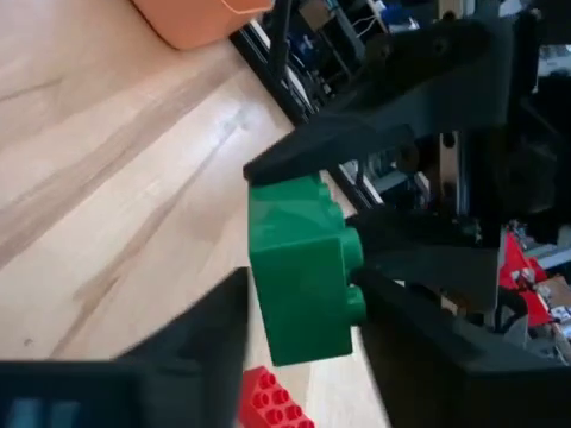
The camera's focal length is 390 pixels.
[request] What's the camera's distance to the brick at (297,279)? Roughly is fine.
[reply] About 4in.
[request] Is point (145,77) more in the foreground than point (48,98)? Return a boolean.
[reply] False
[request] Pick the nearer of point (173,82) and point (415,331).
[reply] Point (415,331).
[request] distance camera point (264,63)
Roughly is fine.
[reply] About 22in.
[request] Estimate the true distance between point (415,331) and the brick at (297,279). Roughly is fine.
[reply] About 1in.
[request] How far away from the viewer does point (123,338) sit? Roughly is fine.
[reply] About 8in.
